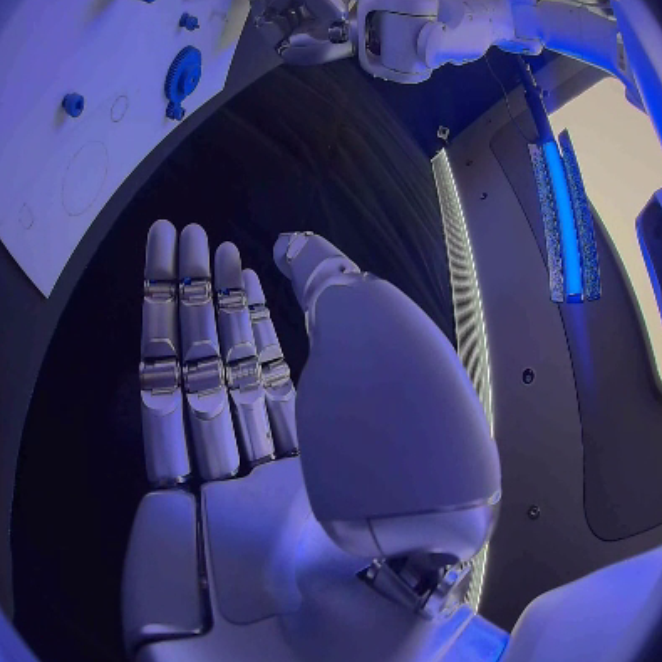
Taking the point at column 498, row 336 as the reference, the point at column 466, row 185 is farther away by 0.64 metres.
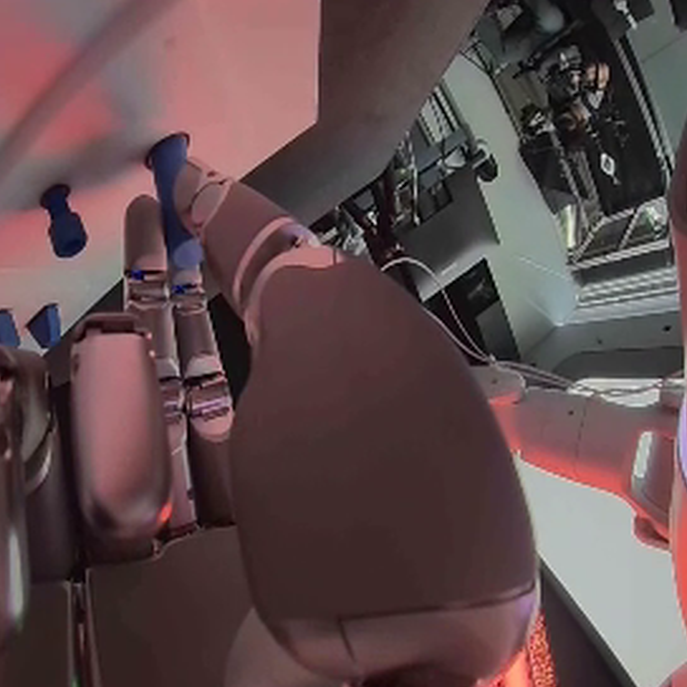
Taking the point at column 31, row 74 as the reference, the point at column 410, row 195 is farther away by 1.45 metres.
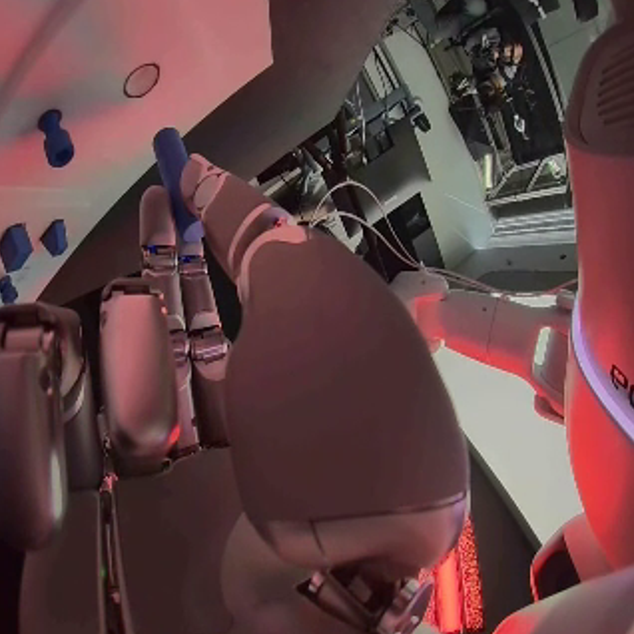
Taking the point at column 88, row 104 as the reference, the point at column 292, row 80 is farther away by 0.17 metres.
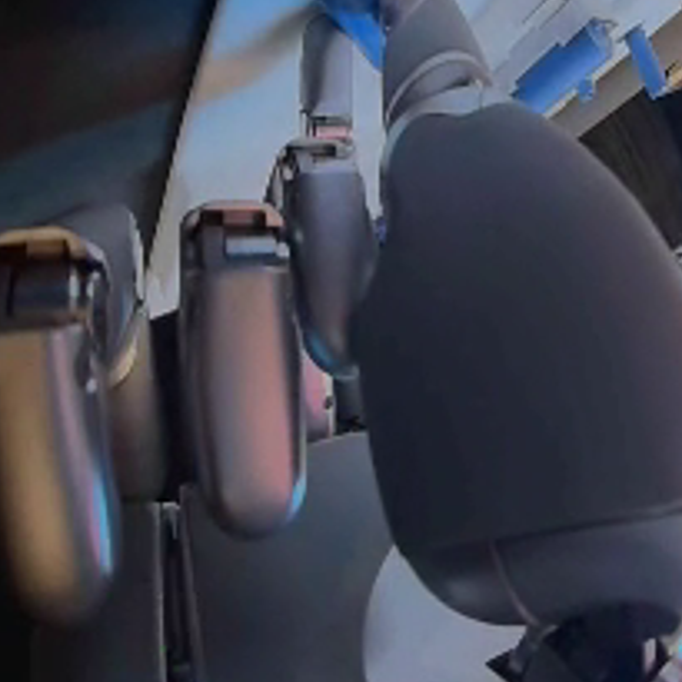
Taking the point at column 264, row 11 as the reference, the point at column 144, row 164 is farther away by 0.05 metres.
